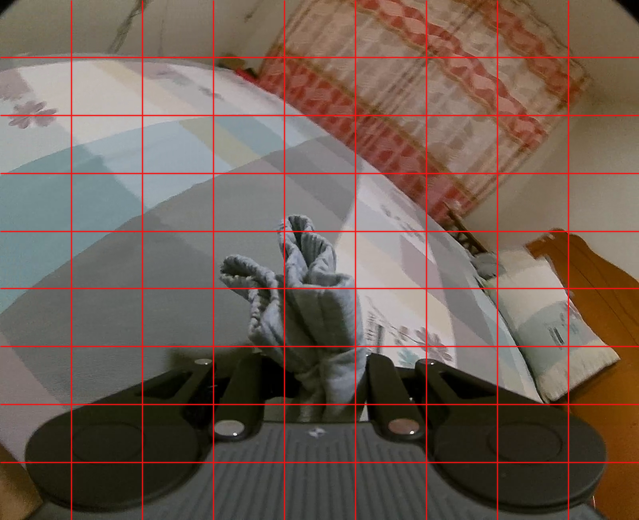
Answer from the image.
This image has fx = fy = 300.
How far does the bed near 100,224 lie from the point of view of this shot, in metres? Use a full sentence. The estimated depth of the bed near 100,224 from the camera is 0.25 m.
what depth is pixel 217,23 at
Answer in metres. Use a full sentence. The distance from the camera to pixel 217,23 is 1.48 m.
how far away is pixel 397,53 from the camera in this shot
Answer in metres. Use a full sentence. Pixel 397,53 is at a depth of 1.85 m.
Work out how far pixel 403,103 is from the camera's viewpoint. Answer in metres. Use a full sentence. The distance from the camera to pixel 403,103 comes out to 2.06 m.
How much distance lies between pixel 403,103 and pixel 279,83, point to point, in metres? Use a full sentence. The distance from pixel 403,103 to pixel 279,83 is 1.03 m.
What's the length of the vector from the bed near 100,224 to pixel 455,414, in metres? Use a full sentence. Taking depth into account, the bed near 100,224 and pixel 455,414 are 0.34 m apart.
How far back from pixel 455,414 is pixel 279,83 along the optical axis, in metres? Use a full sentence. Relative to pixel 455,414, pixel 279,83 is further back by 2.07 m.
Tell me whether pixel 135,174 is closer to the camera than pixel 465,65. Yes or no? yes
